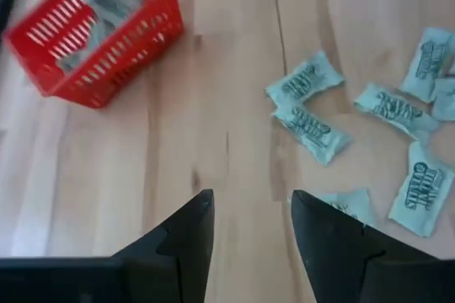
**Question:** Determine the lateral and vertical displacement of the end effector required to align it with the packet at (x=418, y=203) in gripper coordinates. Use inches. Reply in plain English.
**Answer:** The alignment correction needed for the packet at (x=418, y=203) in the gripper's frame is 4.3 inches right and 1.3 inches down.

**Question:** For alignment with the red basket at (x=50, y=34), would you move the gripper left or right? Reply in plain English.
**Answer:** With respect to the fingers, the red basket at (x=50, y=34) is located on the left.

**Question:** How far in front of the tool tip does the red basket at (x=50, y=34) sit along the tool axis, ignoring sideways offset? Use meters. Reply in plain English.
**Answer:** In the pointing direction, the distance still to close between the jaws and the red basket at (x=50, y=34) is 0.212 meters.

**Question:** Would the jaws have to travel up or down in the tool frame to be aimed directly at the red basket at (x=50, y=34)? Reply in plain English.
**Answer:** In gripper coordinates, the vertical direction toward the red basket at (x=50, y=34) is up.

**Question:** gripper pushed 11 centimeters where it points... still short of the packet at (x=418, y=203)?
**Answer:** no

